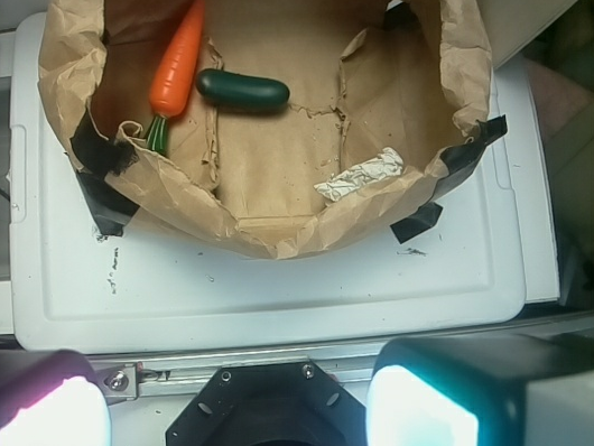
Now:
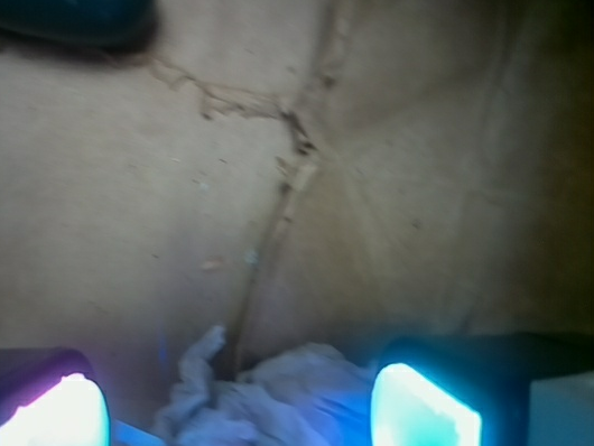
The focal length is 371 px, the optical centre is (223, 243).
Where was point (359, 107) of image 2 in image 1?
[356, 102]
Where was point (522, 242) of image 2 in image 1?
[427, 127]
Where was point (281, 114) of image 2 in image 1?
[333, 110]
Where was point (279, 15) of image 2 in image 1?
[324, 84]
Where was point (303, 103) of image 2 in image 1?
[338, 104]
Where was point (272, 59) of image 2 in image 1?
[325, 96]
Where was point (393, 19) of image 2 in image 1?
[358, 75]
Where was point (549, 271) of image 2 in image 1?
[438, 131]
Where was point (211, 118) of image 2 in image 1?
[311, 117]
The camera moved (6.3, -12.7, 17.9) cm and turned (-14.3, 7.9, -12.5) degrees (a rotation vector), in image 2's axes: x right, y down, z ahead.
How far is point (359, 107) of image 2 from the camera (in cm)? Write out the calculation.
In image 1: (356, 102)
Lens distortion: small
Without the rotation = (356, 102) rotated by (14.3, -7.9, 12.5) degrees = (353, 25)
Parallax in y = 25 - 107 = -82 px
Pixels from centre = 25 - 243 = -218 px
Depth = (focal length × move down - pixels from centre × move ahead) / parallax = (371 × (-12.7) - (-218) × 17.9) / (-82) = (-4711.7 - (-3902.2)) / (-82) = -809.5 / (-82) = 9.9 cm
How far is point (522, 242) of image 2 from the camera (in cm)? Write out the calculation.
In image 1: (427, 127)
Lens distortion: too large to triangulate
Depth by eye ≈ 9.5 cm
